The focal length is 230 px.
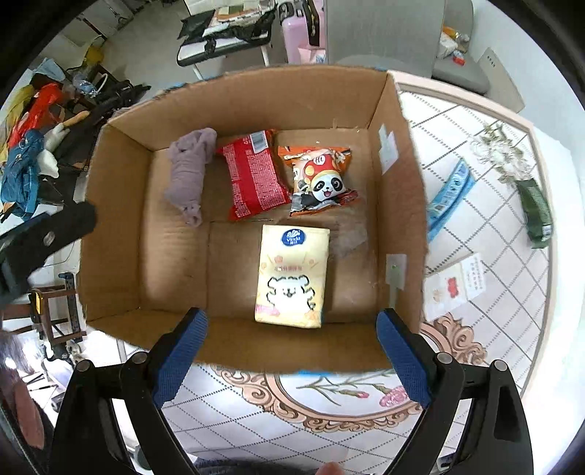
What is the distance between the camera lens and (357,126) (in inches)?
9.45

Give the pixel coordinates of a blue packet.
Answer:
(448,197)

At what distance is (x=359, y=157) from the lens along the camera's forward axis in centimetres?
24.4

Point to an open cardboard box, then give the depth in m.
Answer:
(121, 227), 0.235 m

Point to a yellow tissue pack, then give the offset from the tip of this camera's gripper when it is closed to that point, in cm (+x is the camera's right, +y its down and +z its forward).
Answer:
(291, 278), offset (-0.1, -1.0, 6.9)

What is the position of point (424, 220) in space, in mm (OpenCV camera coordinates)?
(92, -19, 135)

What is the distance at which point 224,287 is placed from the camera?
0.255 metres

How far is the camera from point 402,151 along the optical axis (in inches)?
6.18

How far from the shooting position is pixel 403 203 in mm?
166

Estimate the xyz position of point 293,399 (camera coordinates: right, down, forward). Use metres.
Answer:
(0.004, 0.202, 0.250)

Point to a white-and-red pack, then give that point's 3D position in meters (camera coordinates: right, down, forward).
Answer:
(457,285), at (0.214, 0.049, 0.229)

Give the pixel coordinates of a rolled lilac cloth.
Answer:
(188, 172)

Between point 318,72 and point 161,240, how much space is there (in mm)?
271

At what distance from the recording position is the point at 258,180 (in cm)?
22.8

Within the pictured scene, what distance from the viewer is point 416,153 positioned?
13.5 cm

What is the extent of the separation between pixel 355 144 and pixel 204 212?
0.667ft

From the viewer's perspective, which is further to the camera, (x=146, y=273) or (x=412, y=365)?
(x=146, y=273)

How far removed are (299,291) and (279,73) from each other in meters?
0.201

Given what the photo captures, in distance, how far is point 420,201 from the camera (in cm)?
13.8

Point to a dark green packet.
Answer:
(536,212)

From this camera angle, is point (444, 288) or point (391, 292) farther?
point (444, 288)

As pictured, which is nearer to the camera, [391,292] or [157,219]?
[391,292]

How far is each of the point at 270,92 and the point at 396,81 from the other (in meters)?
0.218
